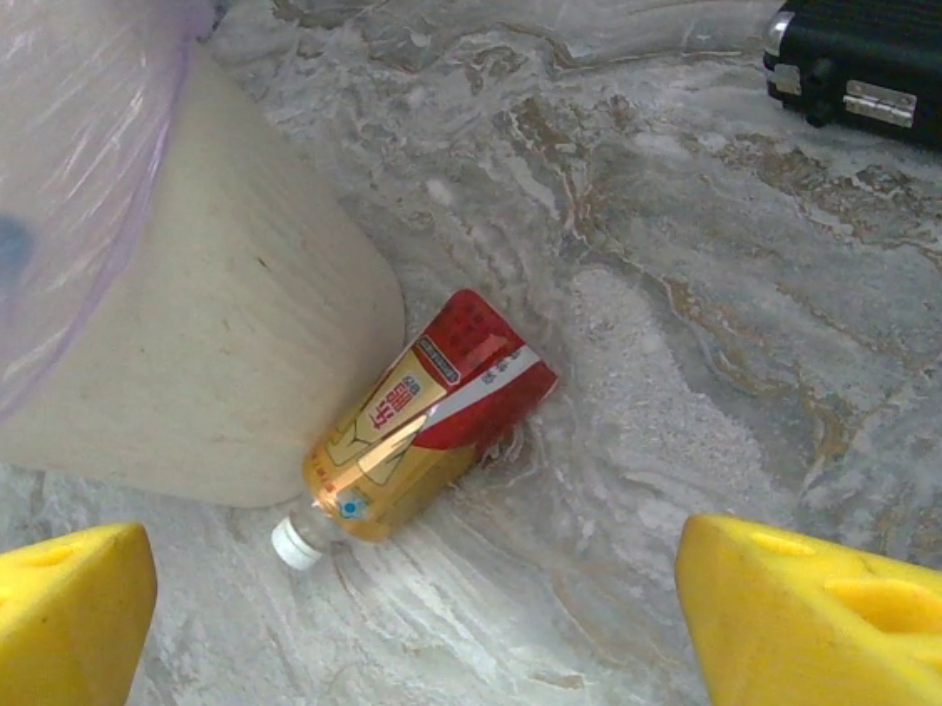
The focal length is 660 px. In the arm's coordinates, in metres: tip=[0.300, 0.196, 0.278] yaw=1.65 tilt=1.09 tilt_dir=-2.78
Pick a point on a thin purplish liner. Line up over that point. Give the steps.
Thin purplish liner: pixel (24, 154)
Where the gripper would land: (696, 663)
Offset right in the picture ≈ -0.128 m
Offset up in the picture ≈ 0.131 m
Picture right, in the arm's axes = (cos(yaw), sin(yaw)) = (cos(1.65), sin(1.65)) = (-0.079, 0.997)
Picture up, in the arm's axes = (-sin(yaw), cos(yaw)) = (-0.997, -0.079)
Move = offset right × picture right + offset up × picture up = -0.128 × (-0.079, 0.997) + 0.131 × (-0.997, -0.079) = (-0.120, -0.138) m
New position = tip + move = (0.300, 0.196) + (-0.120, -0.138) = (0.180, 0.058) m
Distance to move = √((-0.120)² + (-0.138)²) = 0.183 m
Lined up before the move (within 0.02 m)? 0.183 ≥ 0.02, so no
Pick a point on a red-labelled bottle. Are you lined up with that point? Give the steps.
Red-labelled bottle: pixel (432, 414)
Where the gripper would land: (696, 663)
Offset right in the picture ≈ -0.092 m
Offset up in the picture ≈ 0.114 m
Picture right, in the arm's axes = (cos(yaw), sin(yaw)) = (cos(1.65), sin(1.65)) = (-0.079, 0.997)
Picture up, in the arm's axes = (-sin(yaw), cos(yaw)) = (-0.997, -0.079)
Move = offset right × picture right + offset up × picture up = -0.092 × (-0.079, 0.997) + 0.114 × (-0.997, -0.079) = (-0.106, -0.101) m
New position = tip + move = (0.300, 0.196) + (-0.106, -0.101) = (0.194, 0.095) m
Distance to move = √((-0.106)² + (-0.101)²) = 0.146 m
Lined up (within 0.02 m)? 0.146 ≥ 0.02, so no
